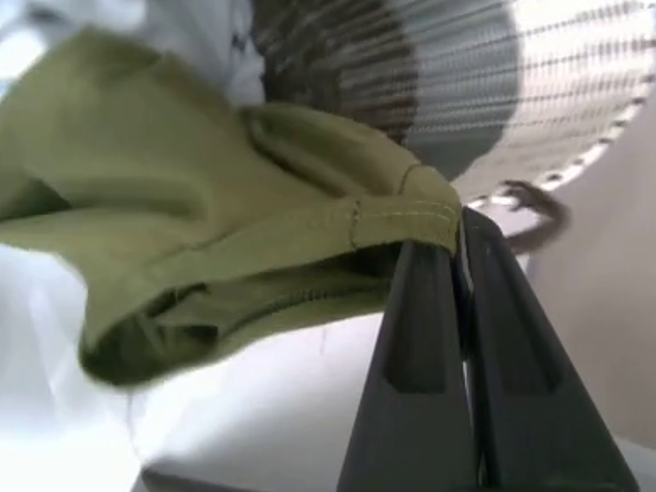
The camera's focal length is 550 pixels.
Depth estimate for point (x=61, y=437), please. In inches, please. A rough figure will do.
26 inches
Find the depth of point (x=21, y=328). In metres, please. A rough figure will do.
0.64 metres
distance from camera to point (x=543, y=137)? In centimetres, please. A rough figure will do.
50 centimetres
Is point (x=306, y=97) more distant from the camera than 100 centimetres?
nope
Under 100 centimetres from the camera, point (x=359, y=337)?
yep
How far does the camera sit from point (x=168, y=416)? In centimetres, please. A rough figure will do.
72 centimetres
